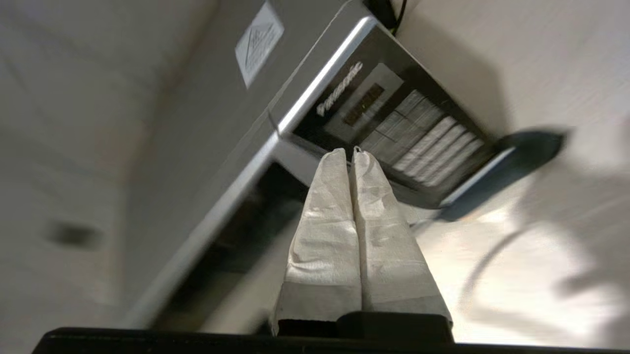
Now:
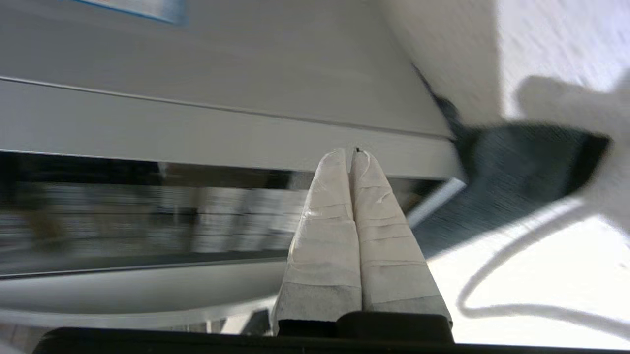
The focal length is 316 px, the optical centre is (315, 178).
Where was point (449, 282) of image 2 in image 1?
[496, 212]
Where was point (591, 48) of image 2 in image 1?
[556, 98]
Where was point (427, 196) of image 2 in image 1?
[495, 155]
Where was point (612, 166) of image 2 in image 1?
[572, 137]
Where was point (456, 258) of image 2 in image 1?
[499, 197]
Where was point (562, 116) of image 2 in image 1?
[549, 122]
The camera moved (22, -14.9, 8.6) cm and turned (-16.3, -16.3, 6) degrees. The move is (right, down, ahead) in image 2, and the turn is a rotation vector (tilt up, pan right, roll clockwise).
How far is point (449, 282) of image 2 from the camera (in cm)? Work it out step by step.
In image 1: (496, 212)
Lens distortion: small
Corrected for the turn = (496, 212) rotated by (16.3, 16.3, -6) degrees = (648, 88)
Disparity in x = 648 − 449 = 199 px
Pixels from centre = 648 − 315 = 333 px
Depth = (focal length × move right − pixels from centre × move ahead) ÷ disparity = (316 × 22 − 333 × 8.6) ÷ 199 = (6952 − 2863.8) ÷ 199 = 4088.2 ÷ 199 = 20.5 cm
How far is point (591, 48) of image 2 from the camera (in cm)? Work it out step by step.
In image 1: (556, 98)
Lens distortion: small
Corrected for the turn = (556, 98) rotated by (16.3, 16.3, -6) degrees = (792, -112)
Disparity in x = 792 − 591 = 201 px
Pixels from centre = 792 − 315 = 477 px
Depth = (focal length × move right − pixels from centre × move ahead) ÷ disparity = (316 × 22 − 477 × 8.6) ÷ 201 = (6952 − 4102.2) ÷ 201 = 2849.8 ÷ 201 = 14.2 cm
